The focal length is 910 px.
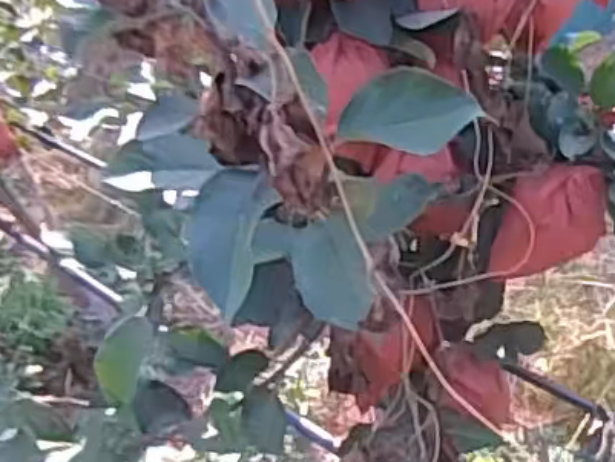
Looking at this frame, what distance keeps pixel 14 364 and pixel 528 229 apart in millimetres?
1377

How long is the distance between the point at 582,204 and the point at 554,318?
0.85 m

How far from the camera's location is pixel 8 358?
1.90 metres

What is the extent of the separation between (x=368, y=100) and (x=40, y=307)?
5.150 feet

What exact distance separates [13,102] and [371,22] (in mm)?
1288

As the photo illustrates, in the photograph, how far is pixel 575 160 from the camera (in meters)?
0.72

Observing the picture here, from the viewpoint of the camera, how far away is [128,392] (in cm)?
74.5

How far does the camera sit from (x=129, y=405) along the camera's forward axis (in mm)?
746

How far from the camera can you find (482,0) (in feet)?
2.36

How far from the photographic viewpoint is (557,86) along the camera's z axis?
2.582ft

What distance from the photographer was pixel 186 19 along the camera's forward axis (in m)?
0.44

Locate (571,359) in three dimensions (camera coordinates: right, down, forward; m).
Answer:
(0.453, 0.221, 1.517)

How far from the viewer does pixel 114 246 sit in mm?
856

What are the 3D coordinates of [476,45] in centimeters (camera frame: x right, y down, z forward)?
(13.7, -15.1, 72.1)

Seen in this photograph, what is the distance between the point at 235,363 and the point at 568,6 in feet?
1.48

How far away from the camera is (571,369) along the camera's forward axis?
151.7 cm

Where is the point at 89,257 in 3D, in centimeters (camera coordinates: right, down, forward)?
(-19.1, 2.2, 85.4)
